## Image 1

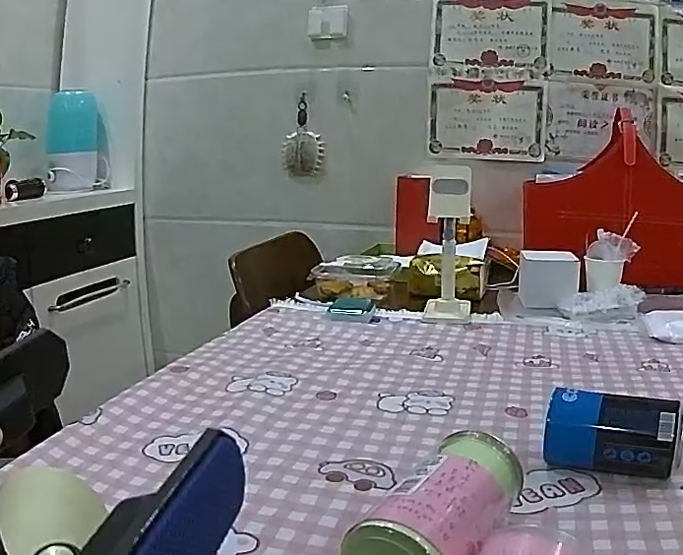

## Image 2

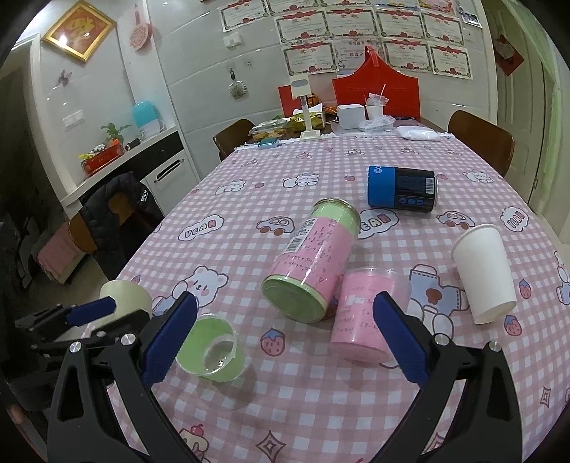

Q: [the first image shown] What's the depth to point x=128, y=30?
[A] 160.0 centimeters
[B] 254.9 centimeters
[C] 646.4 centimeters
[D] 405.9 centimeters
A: A
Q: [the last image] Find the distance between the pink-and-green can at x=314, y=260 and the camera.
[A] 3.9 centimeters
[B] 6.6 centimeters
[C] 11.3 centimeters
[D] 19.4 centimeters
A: D
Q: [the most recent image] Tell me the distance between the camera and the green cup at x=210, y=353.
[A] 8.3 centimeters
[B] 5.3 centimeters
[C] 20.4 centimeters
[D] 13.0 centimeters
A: C
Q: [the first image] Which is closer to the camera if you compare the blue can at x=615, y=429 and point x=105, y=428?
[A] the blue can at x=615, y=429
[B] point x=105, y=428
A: A
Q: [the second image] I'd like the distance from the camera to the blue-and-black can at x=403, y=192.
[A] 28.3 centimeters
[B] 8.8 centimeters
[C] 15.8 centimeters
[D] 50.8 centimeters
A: A
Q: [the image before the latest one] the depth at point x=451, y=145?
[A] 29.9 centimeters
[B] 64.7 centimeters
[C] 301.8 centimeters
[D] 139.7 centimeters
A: D
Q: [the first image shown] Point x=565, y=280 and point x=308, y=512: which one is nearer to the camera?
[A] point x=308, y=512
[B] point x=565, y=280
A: A
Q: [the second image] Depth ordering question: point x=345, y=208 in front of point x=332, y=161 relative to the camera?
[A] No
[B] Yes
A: B
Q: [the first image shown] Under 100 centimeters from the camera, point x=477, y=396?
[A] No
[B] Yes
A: B
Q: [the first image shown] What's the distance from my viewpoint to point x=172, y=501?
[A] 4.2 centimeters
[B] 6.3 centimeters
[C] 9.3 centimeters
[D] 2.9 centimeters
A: C
